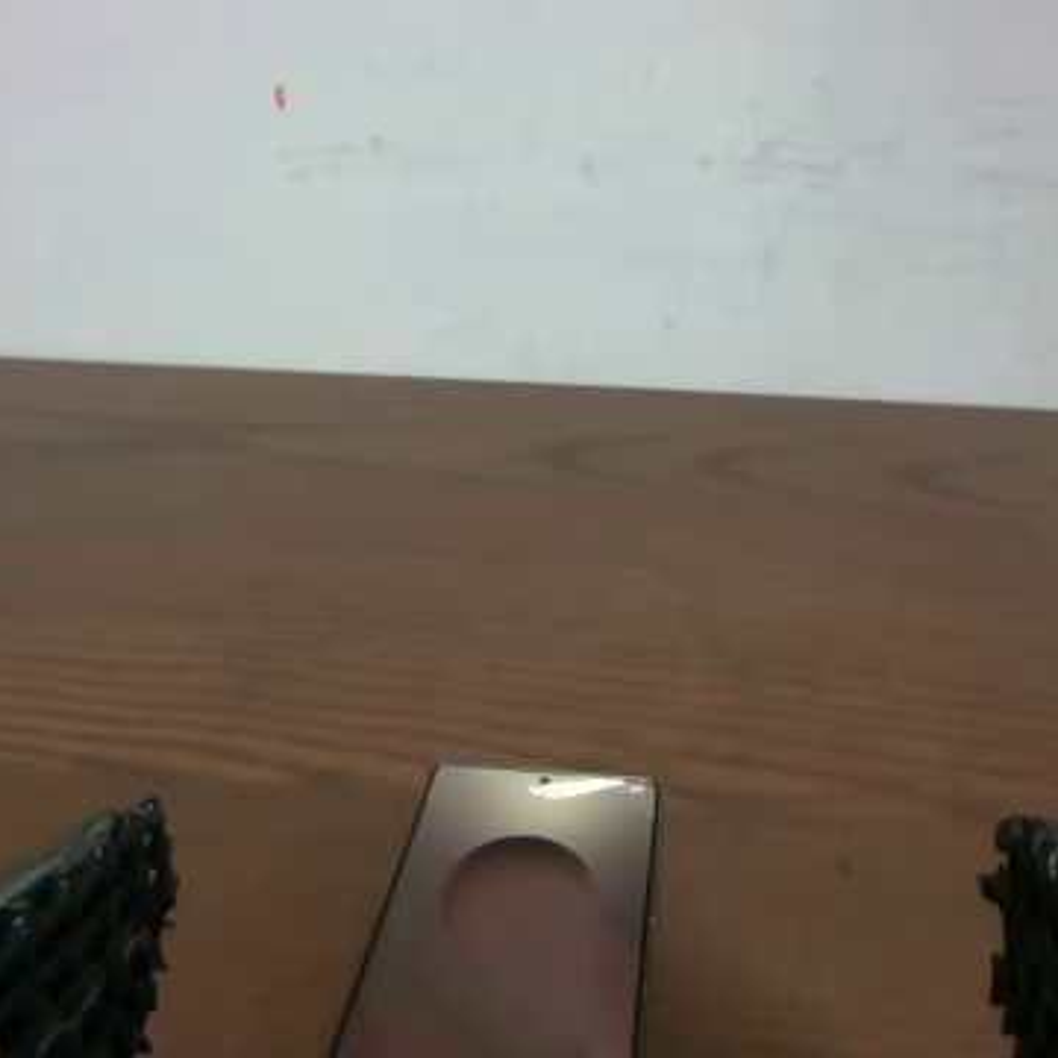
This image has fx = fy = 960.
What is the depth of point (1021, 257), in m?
0.570
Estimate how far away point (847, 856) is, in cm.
30.3
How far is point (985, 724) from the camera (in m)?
0.358
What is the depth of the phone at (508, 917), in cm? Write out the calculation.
Real size ≈ 7.7 cm
Edge pixels: (383, 910), (650, 926)
Apparent size = √((650 − 383)² + (926 − 910)²) = 267 px
Distance from the camera = focal length × real size / apparent size = 960 × 7.7 / 267 = 27.7 cm
